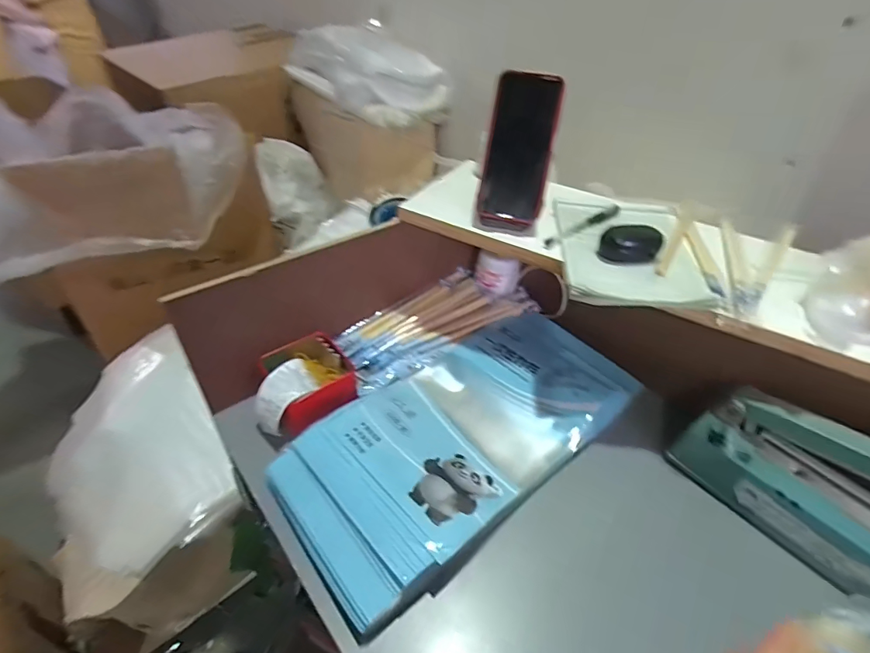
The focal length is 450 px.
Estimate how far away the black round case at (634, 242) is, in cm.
50.0
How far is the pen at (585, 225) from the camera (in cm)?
55.3
